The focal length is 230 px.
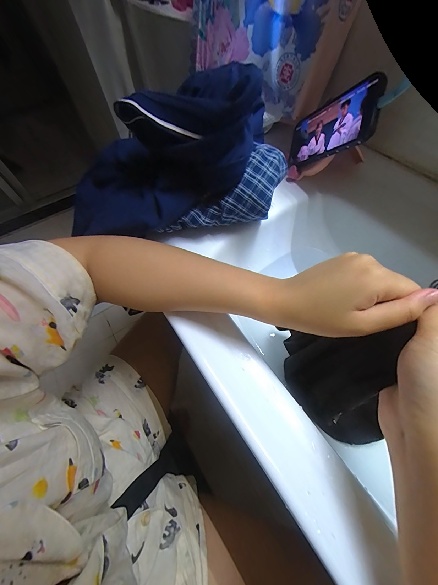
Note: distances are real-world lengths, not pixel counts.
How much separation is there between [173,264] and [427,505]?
0.821 feet

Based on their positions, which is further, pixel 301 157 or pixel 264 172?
pixel 301 157

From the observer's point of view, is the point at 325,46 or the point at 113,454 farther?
the point at 113,454

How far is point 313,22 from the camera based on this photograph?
291 mm

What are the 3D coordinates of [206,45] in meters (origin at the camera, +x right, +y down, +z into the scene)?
(-0.021, -0.408, 0.375)

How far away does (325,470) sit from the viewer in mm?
205

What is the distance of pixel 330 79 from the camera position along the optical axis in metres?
0.383

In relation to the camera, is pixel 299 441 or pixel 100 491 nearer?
pixel 299 441

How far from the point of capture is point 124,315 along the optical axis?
1.211 metres

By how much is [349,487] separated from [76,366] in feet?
4.005

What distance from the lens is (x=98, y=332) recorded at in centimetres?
116.2

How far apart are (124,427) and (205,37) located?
0.688 meters

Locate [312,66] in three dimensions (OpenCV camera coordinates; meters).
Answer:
(0.132, -0.319, 0.321)

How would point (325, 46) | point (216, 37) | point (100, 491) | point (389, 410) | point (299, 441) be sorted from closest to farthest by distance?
point (389, 410) < point (299, 441) < point (100, 491) < point (325, 46) < point (216, 37)

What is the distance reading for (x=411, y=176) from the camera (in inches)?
14.41

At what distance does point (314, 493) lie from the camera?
0.190 m

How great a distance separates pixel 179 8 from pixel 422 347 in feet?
2.616

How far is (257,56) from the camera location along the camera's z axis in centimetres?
33.9

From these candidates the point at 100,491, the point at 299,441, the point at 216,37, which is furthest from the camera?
the point at 216,37

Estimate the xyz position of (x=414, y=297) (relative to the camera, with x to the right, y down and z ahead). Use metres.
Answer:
(0.146, 0.004, 0.170)

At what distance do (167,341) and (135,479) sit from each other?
0.380 metres

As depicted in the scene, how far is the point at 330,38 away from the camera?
1.012ft

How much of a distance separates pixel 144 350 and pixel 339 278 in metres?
0.629
